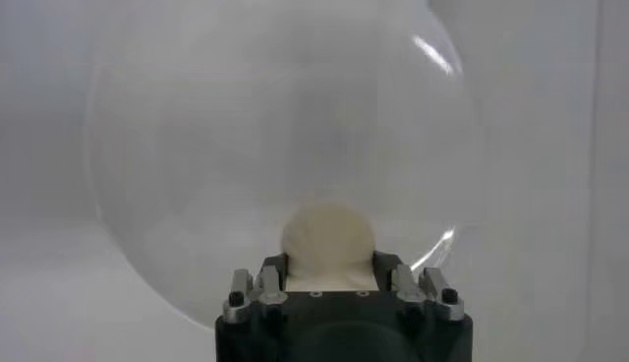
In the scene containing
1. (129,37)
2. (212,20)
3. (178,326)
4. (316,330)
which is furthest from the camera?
(178,326)

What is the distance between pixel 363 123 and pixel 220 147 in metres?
0.124

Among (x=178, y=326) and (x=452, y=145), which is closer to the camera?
(x=178, y=326)

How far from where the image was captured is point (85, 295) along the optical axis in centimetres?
24.5

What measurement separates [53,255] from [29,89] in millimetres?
121

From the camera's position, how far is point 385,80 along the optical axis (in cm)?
28.6

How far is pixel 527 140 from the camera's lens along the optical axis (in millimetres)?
338

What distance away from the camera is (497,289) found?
346 millimetres

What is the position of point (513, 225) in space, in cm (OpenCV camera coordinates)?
(21.0, 4.1, 34.4)

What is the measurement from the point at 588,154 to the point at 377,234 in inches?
10.80

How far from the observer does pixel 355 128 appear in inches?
11.25

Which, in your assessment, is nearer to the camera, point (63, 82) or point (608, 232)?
point (63, 82)

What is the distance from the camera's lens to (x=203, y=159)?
0.256 metres

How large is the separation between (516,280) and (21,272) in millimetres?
453

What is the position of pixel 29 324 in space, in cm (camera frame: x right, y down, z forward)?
(-21.2, 10.1, 23.7)

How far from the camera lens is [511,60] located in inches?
12.86

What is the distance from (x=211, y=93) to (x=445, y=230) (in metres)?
0.239

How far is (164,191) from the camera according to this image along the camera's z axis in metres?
0.248

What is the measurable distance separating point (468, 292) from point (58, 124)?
39.3 cm

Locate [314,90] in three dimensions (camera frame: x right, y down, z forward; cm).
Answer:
(-0.2, -8.2, 27.4)

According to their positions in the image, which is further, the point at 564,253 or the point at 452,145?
the point at 564,253

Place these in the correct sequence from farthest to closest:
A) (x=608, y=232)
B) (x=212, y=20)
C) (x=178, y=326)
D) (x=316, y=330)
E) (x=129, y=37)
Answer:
(x=608, y=232) → (x=178, y=326) → (x=212, y=20) → (x=129, y=37) → (x=316, y=330)

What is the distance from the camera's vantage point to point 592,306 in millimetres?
378
